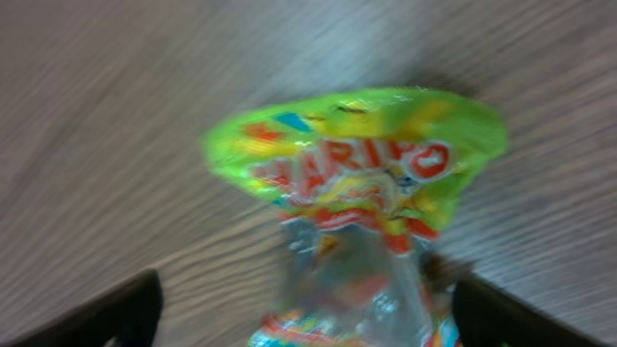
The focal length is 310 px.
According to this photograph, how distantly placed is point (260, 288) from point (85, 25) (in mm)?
204

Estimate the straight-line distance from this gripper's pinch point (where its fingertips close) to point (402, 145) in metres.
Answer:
0.100

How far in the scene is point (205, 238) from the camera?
21.8 centimetres

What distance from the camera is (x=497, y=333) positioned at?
73 millimetres

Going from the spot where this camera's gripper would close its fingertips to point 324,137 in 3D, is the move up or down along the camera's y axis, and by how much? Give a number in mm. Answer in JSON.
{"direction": "up", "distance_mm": 54}

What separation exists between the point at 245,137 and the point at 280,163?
0.026m

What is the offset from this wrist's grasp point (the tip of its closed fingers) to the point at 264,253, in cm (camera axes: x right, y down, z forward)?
(-2.8, 2.1, 11.7)

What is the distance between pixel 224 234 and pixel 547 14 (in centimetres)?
21.6

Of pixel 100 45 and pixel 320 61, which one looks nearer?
pixel 320 61

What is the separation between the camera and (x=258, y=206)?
0.203m

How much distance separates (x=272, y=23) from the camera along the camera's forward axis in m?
0.169

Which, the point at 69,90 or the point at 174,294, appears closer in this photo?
the point at 69,90

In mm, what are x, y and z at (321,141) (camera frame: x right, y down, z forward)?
(9, -17, 175)

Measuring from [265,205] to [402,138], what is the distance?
9.4cm

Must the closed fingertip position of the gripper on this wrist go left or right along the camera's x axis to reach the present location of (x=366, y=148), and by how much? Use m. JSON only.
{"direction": "right", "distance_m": 0.034}

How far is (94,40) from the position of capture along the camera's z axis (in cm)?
19.2

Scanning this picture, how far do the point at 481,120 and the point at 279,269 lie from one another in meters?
0.152

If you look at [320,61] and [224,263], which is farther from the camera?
[224,263]

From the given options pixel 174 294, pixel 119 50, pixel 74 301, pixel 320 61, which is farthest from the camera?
pixel 74 301

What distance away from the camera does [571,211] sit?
0.166 m

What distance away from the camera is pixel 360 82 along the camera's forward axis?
16.8 centimetres

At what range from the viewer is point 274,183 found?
188mm

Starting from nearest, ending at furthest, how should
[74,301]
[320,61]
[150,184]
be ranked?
[320,61]
[150,184]
[74,301]

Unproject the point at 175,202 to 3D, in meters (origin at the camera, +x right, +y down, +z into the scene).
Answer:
(-0.089, 0.021, 0.214)

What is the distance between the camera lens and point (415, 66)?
0.161 m

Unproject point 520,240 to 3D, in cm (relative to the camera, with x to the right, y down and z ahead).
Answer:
(12.1, 3.9, 17.5)

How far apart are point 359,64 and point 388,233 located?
3.75 inches
